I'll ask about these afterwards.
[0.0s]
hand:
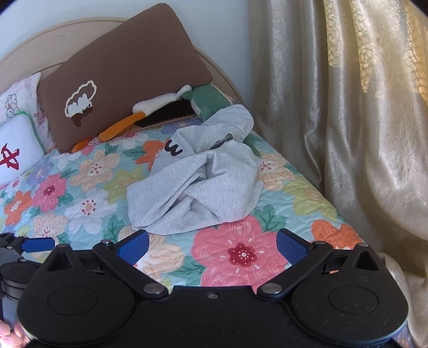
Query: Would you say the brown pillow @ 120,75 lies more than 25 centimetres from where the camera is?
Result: yes
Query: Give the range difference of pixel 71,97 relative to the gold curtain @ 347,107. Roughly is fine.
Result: By about 9 centimetres.
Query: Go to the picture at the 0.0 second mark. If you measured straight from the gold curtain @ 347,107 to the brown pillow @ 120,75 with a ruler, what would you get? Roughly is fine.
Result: Straight line: 70 centimetres.
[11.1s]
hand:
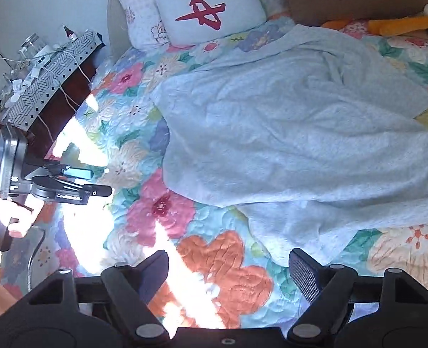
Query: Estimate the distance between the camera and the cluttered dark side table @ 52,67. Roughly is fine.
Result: It's about 114 centimetres away.
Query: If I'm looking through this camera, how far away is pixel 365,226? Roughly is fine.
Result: 28 centimetres, roughly.
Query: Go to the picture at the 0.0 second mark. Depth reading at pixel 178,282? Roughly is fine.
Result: Estimated at 28 centimetres.
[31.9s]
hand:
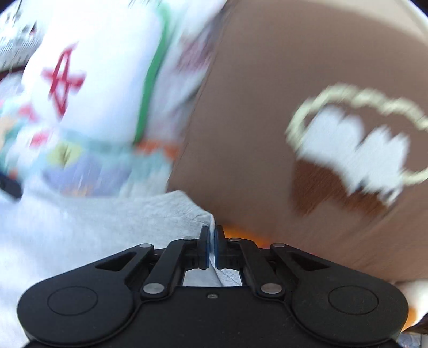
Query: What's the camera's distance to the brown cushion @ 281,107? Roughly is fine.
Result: Approximately 14 centimetres.
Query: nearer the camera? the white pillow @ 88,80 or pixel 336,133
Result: Pixel 336,133 is closer.
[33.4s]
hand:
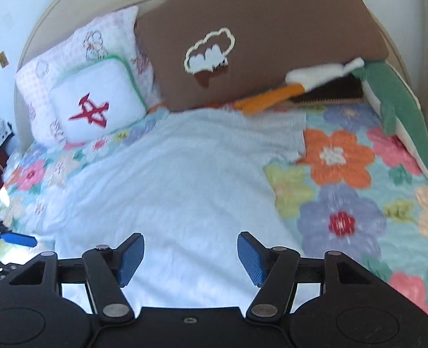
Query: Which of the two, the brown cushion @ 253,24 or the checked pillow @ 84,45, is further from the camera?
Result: The checked pillow is further away.
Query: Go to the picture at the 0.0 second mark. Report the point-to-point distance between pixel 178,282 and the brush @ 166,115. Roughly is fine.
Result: roughly 55 centimetres
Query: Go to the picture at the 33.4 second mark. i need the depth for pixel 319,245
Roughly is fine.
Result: Looks like 36 centimetres.
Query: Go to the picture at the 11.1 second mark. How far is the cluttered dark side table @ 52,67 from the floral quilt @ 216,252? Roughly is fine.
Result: 136 centimetres or so.
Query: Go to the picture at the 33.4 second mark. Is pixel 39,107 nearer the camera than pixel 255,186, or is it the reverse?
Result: Pixel 255,186 is closer to the camera.
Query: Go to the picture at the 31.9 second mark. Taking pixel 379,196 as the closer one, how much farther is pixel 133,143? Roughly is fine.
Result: 16 centimetres farther.
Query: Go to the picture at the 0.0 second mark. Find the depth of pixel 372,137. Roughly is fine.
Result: Maybe 34 centimetres.
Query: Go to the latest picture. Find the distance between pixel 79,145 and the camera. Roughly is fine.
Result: It's about 79 centimetres away.
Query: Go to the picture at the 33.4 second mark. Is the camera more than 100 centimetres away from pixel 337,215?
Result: no
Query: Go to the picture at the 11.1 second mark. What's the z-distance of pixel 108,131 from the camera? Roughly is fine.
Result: 69 centimetres.
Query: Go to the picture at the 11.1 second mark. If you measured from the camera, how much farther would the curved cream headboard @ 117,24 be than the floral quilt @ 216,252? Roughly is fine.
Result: 72 centimetres, approximately.
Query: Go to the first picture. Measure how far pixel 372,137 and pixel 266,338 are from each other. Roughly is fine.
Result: They're about 50 centimetres apart.
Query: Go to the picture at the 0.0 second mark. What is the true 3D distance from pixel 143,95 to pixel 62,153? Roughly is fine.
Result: My estimate is 38 centimetres.
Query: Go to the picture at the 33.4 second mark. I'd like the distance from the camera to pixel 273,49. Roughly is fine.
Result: Approximately 54 centimetres.
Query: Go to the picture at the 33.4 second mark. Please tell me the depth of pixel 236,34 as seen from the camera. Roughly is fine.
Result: It's roughly 53 centimetres from the lens.
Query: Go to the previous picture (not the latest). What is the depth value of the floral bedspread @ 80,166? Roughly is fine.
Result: Looks like 21 centimetres.
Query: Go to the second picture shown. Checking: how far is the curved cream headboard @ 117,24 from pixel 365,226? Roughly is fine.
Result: About 130 centimetres.
